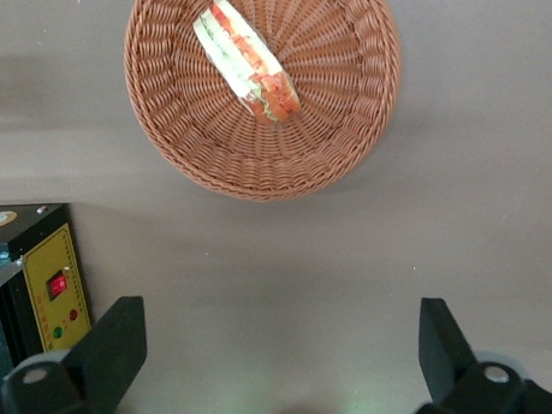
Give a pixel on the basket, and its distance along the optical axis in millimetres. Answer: (x=334, y=96), 544 mm
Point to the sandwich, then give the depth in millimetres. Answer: (x=245, y=60), 448 mm
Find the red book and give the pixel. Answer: I don't see the red book anywhere in the frame.
